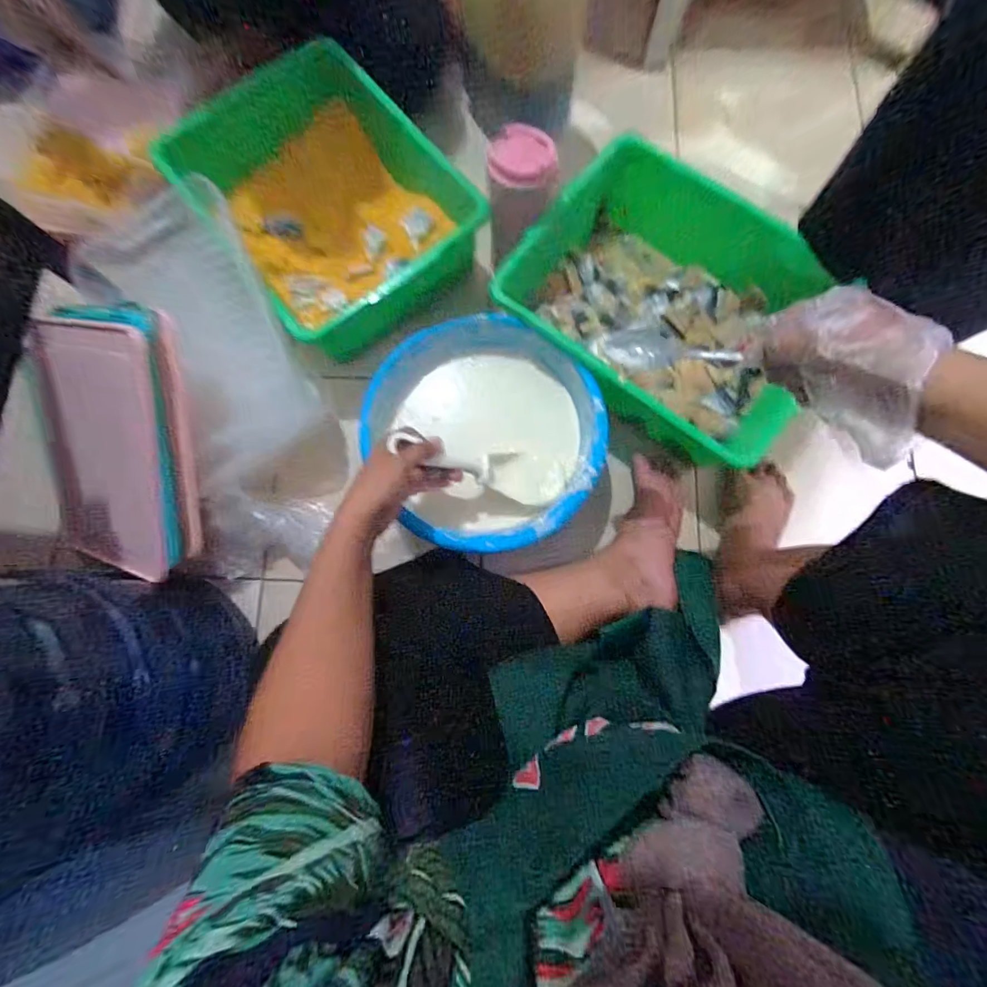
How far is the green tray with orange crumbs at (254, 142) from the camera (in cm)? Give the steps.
Edge pixels: (244, 76), (428, 306)
Physical span: about 43.2 cm
Span in pixels = sqrt((428 - 244)^2 + (306 - 76)^2) = 295 px
Focal length: about 430 px
Depth = focal length * physical span / span in pixels = 430 * 43.2 / 295 = 63.0 cm
